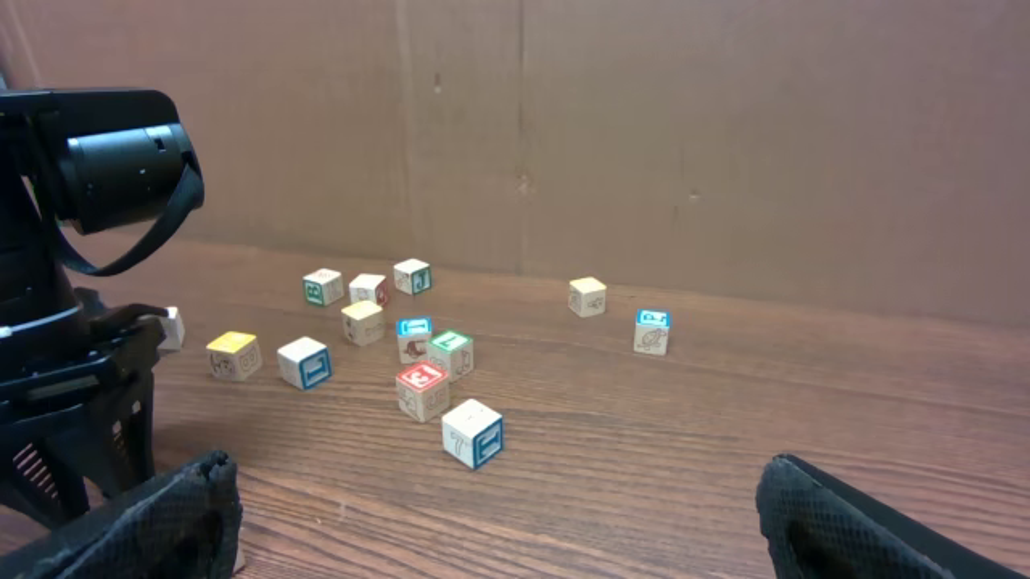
Operator: With the camera turned upside down around its lens axis, which side of the cream cube at pixel x=473, y=425 would the white-and-blue cube at pixel x=306, y=362 be on, left or right?
[1] left
[2] right
Robot: 2
Operator: Looking through the camera, which side of the cream cube at pixel x=473, y=425 does the white-and-blue cube at pixel x=306, y=362 not sit on, right or left?
[1] right
[2] left
Robot: 1
